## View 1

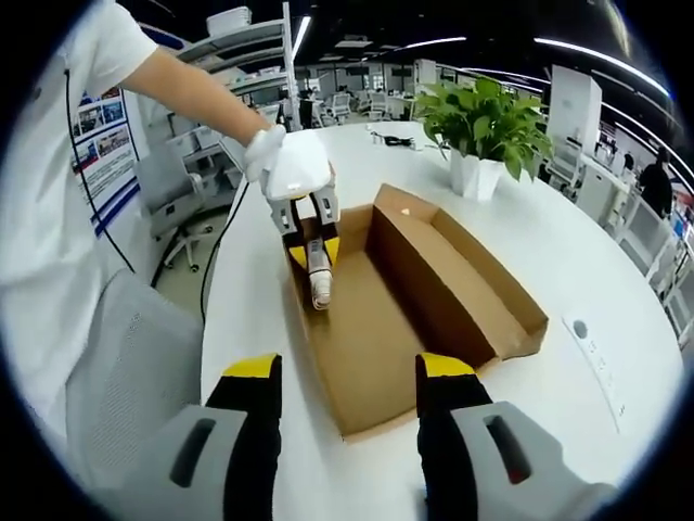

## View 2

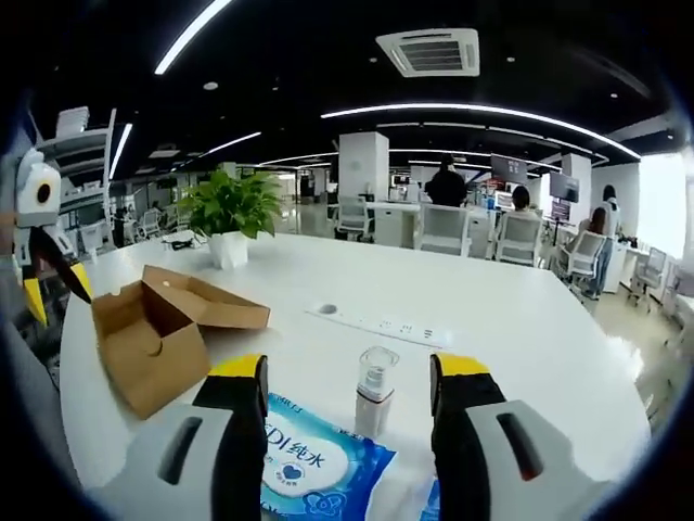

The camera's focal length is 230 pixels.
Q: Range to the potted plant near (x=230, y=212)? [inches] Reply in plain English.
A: The depth is 25.0 inches.
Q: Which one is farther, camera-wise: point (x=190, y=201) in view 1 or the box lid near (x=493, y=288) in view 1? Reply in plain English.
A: Point (x=190, y=201) in view 1, I'd say.
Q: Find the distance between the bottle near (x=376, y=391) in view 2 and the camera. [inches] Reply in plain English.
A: I'd say 6.6 inches.
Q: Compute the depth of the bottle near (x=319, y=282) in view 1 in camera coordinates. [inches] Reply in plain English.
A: It's roughly 10.9 inches from the lens.
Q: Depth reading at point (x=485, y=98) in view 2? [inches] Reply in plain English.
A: Somewhere near 94.2 inches.
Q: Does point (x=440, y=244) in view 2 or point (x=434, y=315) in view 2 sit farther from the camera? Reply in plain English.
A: Point (x=440, y=244) in view 2, I'd say.
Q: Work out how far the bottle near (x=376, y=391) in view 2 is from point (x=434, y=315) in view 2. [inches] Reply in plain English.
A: It comes to 12.9 inches.
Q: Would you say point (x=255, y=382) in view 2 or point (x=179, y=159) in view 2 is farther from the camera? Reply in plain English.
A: Point (x=179, y=159) in view 2 is deeper.
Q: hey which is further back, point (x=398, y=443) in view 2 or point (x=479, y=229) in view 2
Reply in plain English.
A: Point (x=479, y=229) in view 2 is deeper.
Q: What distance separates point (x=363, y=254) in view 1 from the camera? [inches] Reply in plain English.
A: Point (x=363, y=254) in view 1 sits about 16.0 inches away.
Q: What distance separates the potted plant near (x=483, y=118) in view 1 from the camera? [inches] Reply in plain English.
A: 13.6 inches or so.
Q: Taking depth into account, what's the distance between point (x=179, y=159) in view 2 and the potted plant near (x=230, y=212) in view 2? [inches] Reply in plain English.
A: Looks like 275.5 inches.
